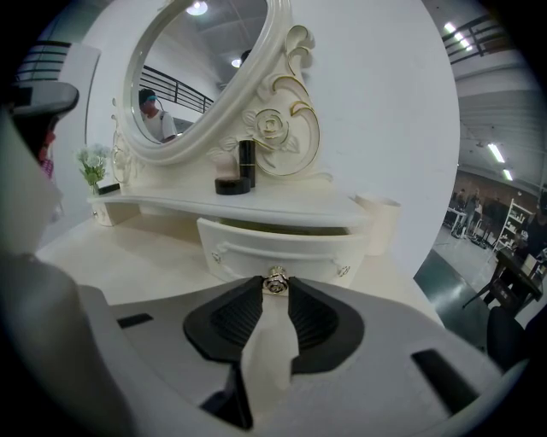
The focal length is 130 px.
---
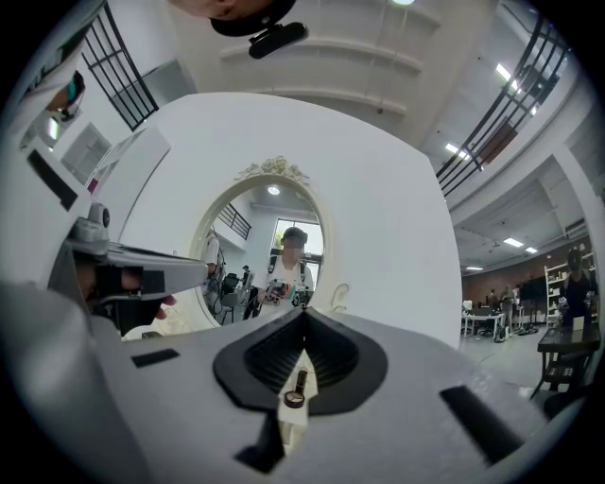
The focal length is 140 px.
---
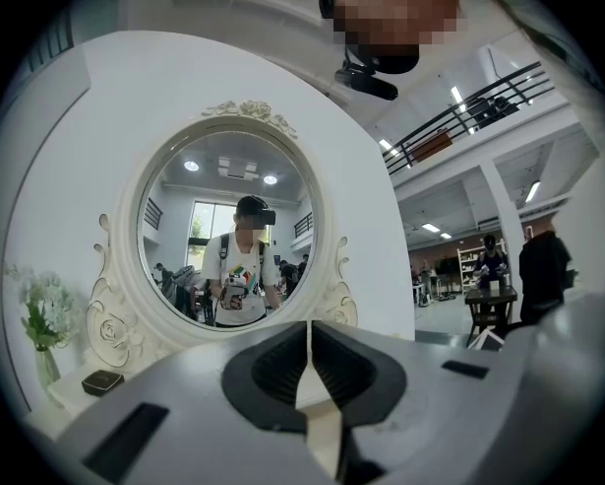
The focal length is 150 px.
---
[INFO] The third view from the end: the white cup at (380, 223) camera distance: 15.6 cm
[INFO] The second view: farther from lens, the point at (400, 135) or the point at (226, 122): the point at (400, 135)
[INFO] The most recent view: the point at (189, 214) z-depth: 29.7 cm
